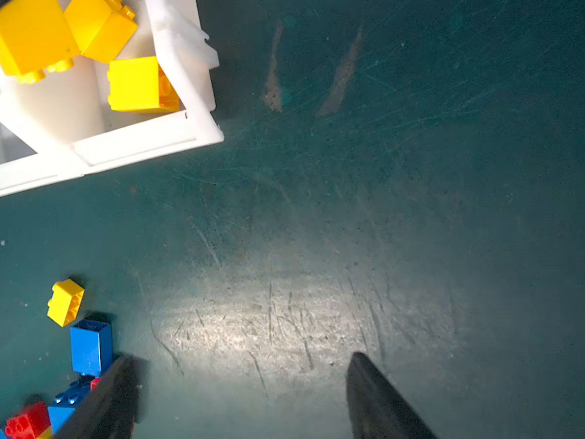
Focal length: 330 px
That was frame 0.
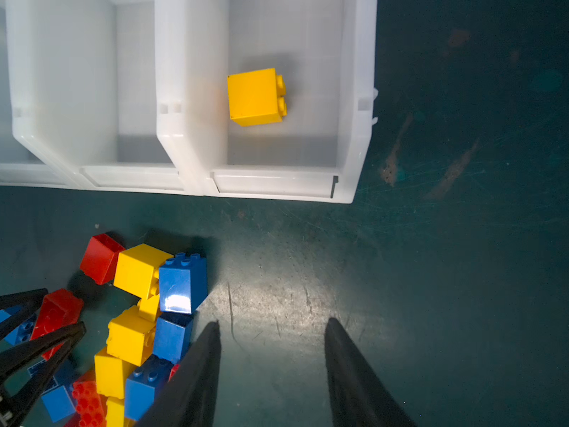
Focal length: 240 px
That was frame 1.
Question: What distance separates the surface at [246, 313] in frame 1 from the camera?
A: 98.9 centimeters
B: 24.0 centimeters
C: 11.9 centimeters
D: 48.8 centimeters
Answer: B

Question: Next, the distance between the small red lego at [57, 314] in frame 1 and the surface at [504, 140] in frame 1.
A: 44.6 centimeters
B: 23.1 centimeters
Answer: A

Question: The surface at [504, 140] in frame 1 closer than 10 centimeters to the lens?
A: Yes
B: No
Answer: B

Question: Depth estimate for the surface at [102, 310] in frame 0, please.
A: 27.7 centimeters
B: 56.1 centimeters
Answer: A

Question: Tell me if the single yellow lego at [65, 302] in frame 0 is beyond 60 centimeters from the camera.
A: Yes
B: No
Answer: B

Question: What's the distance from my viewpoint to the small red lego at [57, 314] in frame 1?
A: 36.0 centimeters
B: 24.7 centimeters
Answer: B

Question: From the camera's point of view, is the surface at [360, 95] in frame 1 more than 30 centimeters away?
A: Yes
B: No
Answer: B

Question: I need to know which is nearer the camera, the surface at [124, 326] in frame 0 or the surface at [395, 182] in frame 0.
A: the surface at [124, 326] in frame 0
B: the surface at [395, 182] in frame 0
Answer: B

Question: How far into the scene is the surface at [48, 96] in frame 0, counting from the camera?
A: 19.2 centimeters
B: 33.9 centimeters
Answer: A

